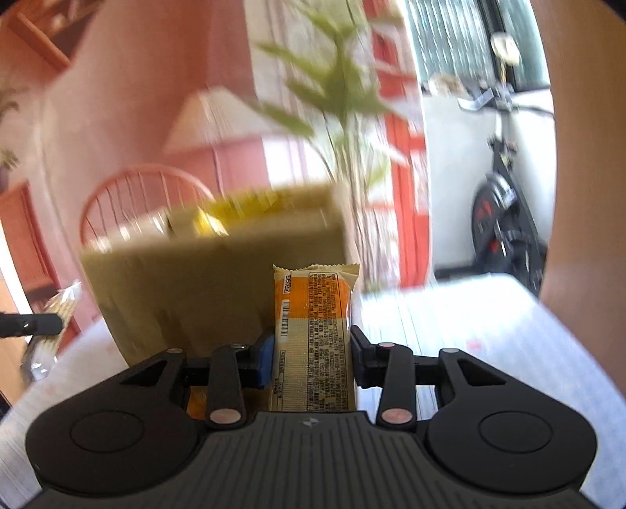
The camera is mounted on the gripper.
Find the real distance, not the image one, between the cardboard box at column 219, row 273 and the spot at pixel column 106, row 146. No need to be exact. Tell me briefly. -> Roughly 551 millimeters in a straight line.
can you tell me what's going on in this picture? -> a black gripper is holding an orange and cream snack packet over a table, with a cardboard box behind it and a room with a plant, a lamp and a red chair pictured in the background.
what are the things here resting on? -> a table with a pale checked cover
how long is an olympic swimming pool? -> an olympic swimming pool is 50 metres long.
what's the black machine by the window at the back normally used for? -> it looks like an exercise bike, which is used for indoor cycling workouts.
i need the depth for the spot at pixel column 438, row 80
No need to be exact. Tell me briefly. -> Somewhere near 1285 millimeters.
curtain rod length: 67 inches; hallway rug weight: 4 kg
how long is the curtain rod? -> the curtain rod is 67 inches long.
Please tell me the depth of the spot at pixel column 263, row 231 as seen from the camera. No need to be exact. Tell me briefly. -> Maybe 205 millimeters.
